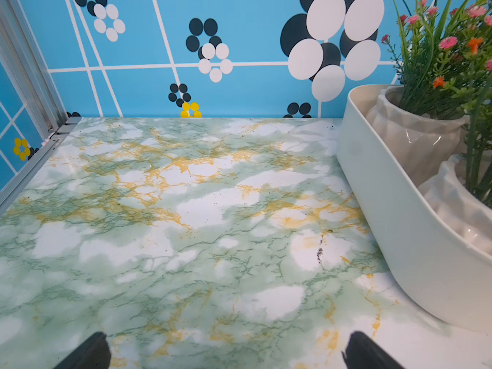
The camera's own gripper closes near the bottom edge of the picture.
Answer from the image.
How far is the white pot near (483,296) displaced sideways from the gripper fingers? I need it in inches. Number only. Positive means right.
6.3
Teleop check — nudging the hand 1 inch forward, would it still be short of the white pot near (483,296)? (Y/N)
Y
